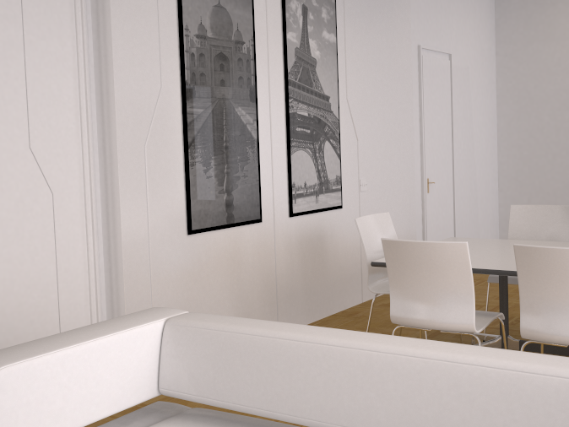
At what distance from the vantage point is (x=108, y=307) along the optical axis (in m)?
4.48

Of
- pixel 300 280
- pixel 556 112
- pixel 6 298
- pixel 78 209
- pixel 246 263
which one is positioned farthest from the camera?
pixel 556 112

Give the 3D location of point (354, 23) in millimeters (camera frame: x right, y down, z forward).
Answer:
(611, -1668, 6491)

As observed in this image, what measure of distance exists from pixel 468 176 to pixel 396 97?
2.44 metres

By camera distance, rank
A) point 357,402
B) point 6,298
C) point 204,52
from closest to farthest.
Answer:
point 357,402 < point 6,298 < point 204,52

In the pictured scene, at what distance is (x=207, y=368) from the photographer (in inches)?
95.6

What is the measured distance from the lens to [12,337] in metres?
3.98

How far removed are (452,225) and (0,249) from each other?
5.93 metres

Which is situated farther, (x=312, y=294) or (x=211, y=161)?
(x=312, y=294)

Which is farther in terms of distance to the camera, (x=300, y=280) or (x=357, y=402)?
(x=300, y=280)

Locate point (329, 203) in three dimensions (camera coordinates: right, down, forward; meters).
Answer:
(0.37, -0.08, 6.18)

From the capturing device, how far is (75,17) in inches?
167

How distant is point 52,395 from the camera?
221cm

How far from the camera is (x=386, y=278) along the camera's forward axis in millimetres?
5128

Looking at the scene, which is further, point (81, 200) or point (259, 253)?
point (259, 253)

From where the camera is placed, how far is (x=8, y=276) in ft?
13.0

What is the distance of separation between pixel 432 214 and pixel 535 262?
4845mm

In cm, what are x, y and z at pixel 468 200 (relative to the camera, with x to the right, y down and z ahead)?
(227, -16, 918)

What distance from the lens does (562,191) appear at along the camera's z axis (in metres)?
9.58

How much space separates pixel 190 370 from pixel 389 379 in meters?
0.72

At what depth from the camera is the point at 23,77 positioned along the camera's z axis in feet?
13.1

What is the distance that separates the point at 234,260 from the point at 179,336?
2698 mm

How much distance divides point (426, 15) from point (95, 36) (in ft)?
15.6
